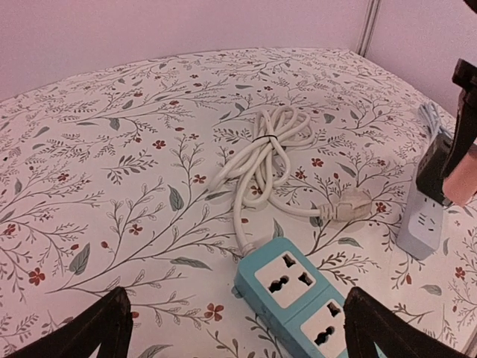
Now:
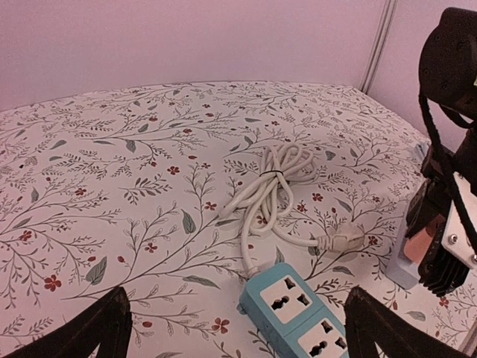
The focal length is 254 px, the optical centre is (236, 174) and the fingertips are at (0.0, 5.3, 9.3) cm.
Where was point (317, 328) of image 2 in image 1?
[323, 311]
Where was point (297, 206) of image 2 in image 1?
[295, 173]
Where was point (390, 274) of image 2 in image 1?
[401, 244]
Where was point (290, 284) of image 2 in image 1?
[289, 262]
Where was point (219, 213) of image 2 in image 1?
[208, 186]
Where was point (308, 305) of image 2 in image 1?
[312, 285]
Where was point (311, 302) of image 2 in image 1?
[314, 281]
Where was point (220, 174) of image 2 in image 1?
[209, 144]
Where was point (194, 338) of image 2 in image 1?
[185, 328]
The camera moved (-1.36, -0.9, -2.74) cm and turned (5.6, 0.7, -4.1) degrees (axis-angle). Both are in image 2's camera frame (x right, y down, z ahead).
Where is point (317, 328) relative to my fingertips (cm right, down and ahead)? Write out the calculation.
Match in image 1: (323, 311)
Lens distortion: too large to triangulate
Depth by eye ~ 16.8 cm
Right of the camera ~ 6.4 cm
Down from the camera ~ 12.1 cm
Offset = (right, down, depth) - fingertips = (6.4, 12.1, 16.8) - (0.0, 5.3, 9.3) = (6.4, 6.8, 7.5) cm
Between the fingers? no
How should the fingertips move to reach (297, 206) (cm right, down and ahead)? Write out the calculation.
Match in image 1: (295, 173)
Lens distortion: small
Without the rotation = (295, 173) rotated by (-5.6, -0.7, 4.1) degrees = (291, 202)
Disparity in x = 291 - 297 = -6 px, too small to triangulate
Depth by eye ~ 31.5 cm
Right of the camera = (x - centre x) * depth / focal length = (297 - 236) * 31.5 / 254 = 7.6 cm
Down from the camera = (y - centre y) * depth / focal length = (206 - 174) * 31.5 / 254 = 4.0 cm
Offset = (right, down, depth) - fingertips = (7.6, 4.0, 31.5) - (0.0, 5.3, 9.3) = (7.6, -1.3, 22.2) cm
Between the fingers? no
